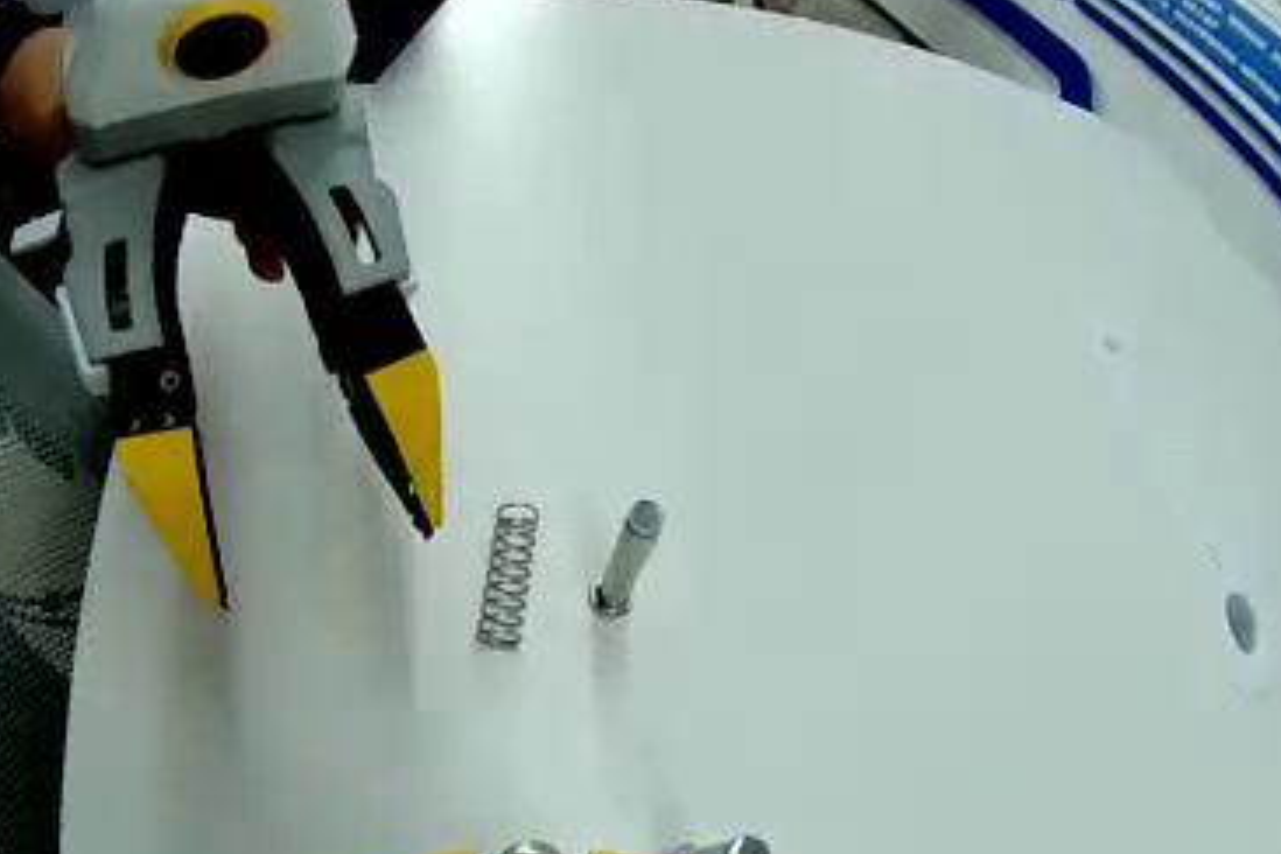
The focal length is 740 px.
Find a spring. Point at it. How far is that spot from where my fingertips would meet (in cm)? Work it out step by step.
Where the fingertips would meet: pixel (556, 851), depth ~ 12.5 cm
Spring: pixel (502, 624), depth ~ 25.2 cm
Ahead = object depth - fingertip depth = 25.2 - 12.5 = 12.7 cm
Right of the fingertips ~ -1.5 cm
Down from the fingertips ~ -2.3 cm
Distance = sqrt(ahead**2 + right**2 + down**2) = sqrt(12.7**2 + (-1.5)**2 + (-2.3)**2) = 13.0 cm
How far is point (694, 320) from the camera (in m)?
0.342
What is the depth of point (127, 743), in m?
0.218
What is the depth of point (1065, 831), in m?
0.225
